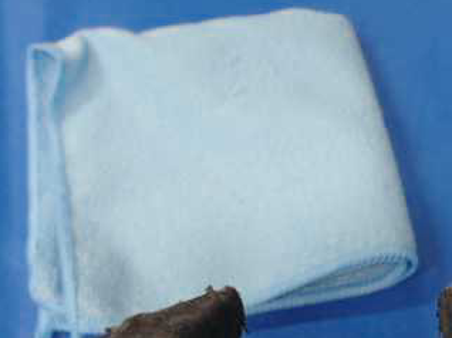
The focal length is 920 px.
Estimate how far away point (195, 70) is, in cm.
41.1
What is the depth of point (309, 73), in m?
0.41
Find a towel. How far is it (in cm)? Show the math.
Location: (211, 151)
Endpoints: (30, 191), (389, 139)
Size in pixels = √((389 − 30)² + (191 − 139)²) = 363 px
True size ≈ 15.0 cm
Depth = focal length × true size ÷ size in pixels = 920 × 15.0 ÷ 363 = 38.0 cm
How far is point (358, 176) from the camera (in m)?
0.38
